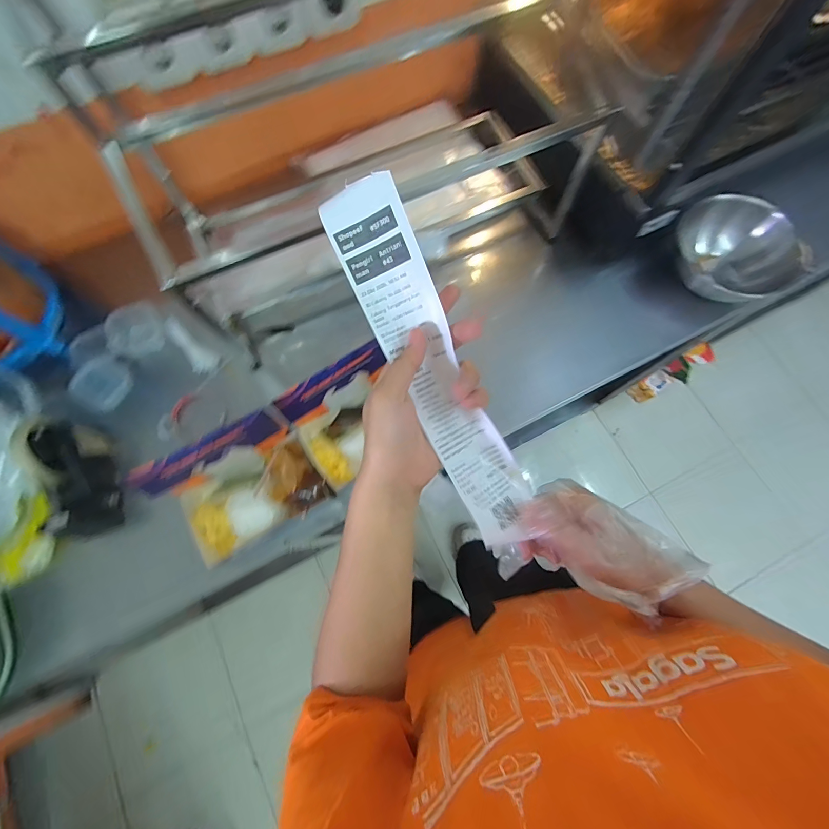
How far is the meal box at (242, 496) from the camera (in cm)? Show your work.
Edge pixels: (140, 492), (275, 411)
True span ≈ 20.4 cm
Apparent span = √((275 − 140)² + (492 − 411)²) = 157 px
Focal length ≈ 370 px
Distance from the camera = focal length × true span / apparent span = 370 × 20.4 / 157 = 48.1 cm
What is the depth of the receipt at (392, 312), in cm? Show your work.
Edge pixels: (348, 183), (508, 543)
True span ≈ 29.2 cm
Apparent span = √((508 − 348)² + (543 − 183)²) = 394 px
Distance from the camera = focal length × true span / apparent span = 370 × 29.2 / 394 = 27.4 cm
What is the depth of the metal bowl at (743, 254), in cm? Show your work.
Edge pixels: (676, 247), (810, 248)
True span ≈ 22.4 cm
Apparent span = √((810 − 676)² + (248 − 247)²) = 134 px
Distance from the camera = focal length × true span / apparent span = 370 × 22.4 / 134 = 61.9 cm
